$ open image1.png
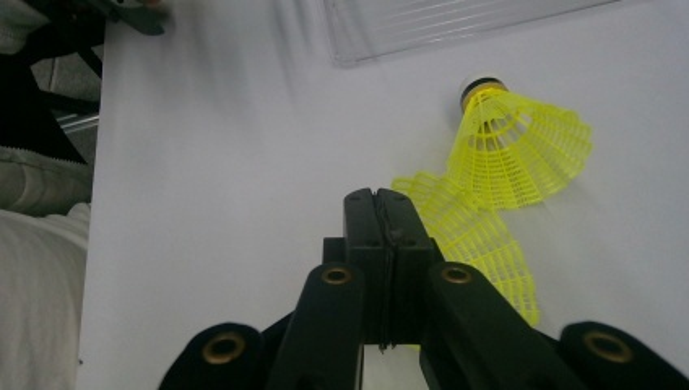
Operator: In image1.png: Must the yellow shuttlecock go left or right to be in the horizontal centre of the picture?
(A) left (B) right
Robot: (A)
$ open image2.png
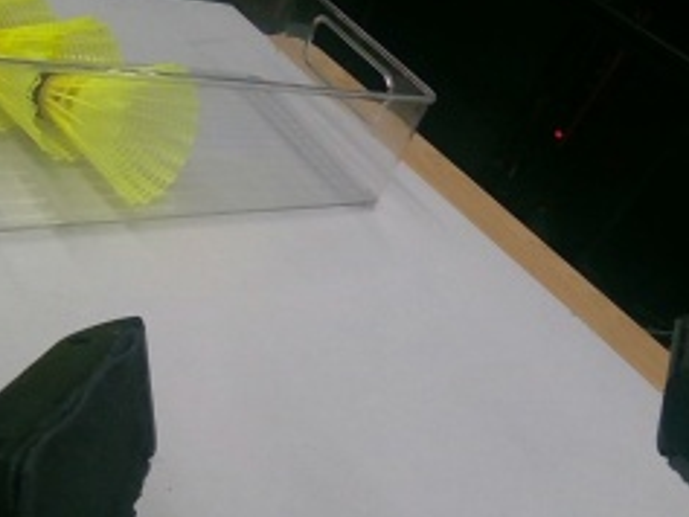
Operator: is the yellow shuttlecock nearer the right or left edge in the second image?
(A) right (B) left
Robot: (B)
